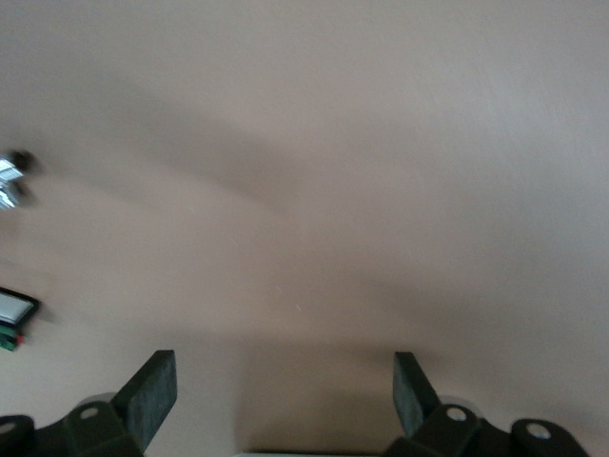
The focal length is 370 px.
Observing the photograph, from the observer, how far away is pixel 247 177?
282 millimetres

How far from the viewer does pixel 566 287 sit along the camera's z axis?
1.059 ft

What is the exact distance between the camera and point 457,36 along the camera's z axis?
23.8cm

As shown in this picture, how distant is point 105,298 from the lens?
33.3cm

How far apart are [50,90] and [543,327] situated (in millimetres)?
452

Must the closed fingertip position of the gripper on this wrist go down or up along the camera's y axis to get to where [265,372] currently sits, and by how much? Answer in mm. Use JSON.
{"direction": "down", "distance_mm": 79}

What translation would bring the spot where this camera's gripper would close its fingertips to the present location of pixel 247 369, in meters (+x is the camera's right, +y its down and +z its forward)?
(-0.050, 0.076, 0.206)

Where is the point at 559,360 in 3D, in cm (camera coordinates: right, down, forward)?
(24.9, 12.6, 36.1)

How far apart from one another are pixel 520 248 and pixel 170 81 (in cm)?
30.2

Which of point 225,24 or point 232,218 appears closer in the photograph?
point 225,24

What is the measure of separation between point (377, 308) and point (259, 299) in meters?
0.107

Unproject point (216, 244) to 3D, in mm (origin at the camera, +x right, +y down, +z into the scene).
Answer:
(-76, 10, 308)

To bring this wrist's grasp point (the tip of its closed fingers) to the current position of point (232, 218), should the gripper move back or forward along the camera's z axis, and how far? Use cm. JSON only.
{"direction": "forward", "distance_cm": 13.3}

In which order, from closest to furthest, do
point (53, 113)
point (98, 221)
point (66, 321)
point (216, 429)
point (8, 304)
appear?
1. point (53, 113)
2. point (98, 221)
3. point (8, 304)
4. point (66, 321)
5. point (216, 429)

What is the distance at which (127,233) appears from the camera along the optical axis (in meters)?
0.304

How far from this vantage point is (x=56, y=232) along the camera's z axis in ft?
1.000

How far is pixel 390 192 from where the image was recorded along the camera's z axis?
11.26 inches

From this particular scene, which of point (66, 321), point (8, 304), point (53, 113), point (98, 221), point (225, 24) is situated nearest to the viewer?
point (225, 24)

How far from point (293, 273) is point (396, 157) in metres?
0.129

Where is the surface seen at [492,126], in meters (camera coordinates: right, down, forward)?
(0.133, -0.076, 0.263)

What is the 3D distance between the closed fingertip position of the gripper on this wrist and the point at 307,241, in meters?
0.152

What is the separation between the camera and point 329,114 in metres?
0.261

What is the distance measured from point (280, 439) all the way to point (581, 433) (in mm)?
337

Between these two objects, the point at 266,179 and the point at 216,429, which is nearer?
the point at 266,179

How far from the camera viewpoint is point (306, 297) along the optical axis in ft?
1.084

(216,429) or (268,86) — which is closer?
(268,86)

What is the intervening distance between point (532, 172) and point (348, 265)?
0.519ft
